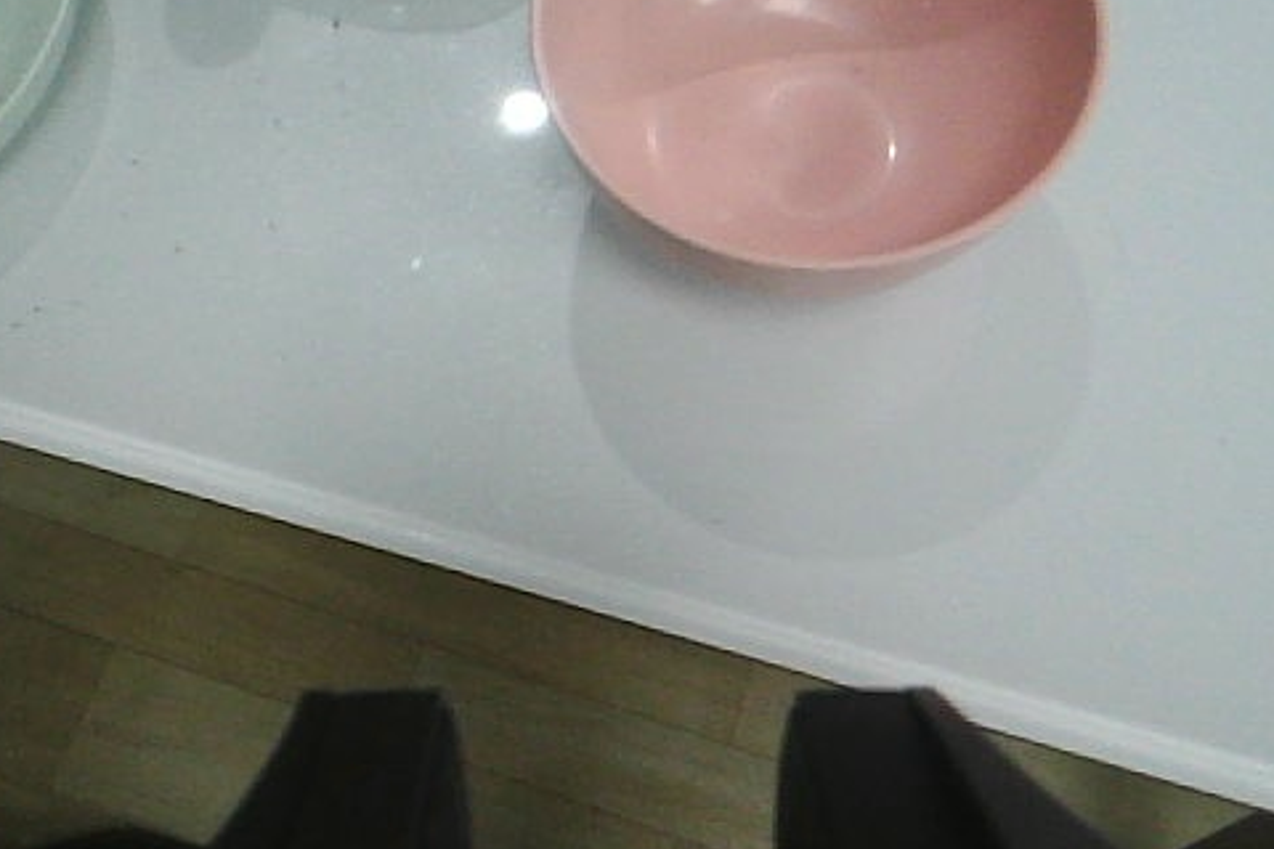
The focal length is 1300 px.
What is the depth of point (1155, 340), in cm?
34.3
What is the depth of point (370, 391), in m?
0.345
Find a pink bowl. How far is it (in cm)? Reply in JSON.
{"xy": [821, 41], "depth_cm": 36.7}
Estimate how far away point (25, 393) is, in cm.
34.6
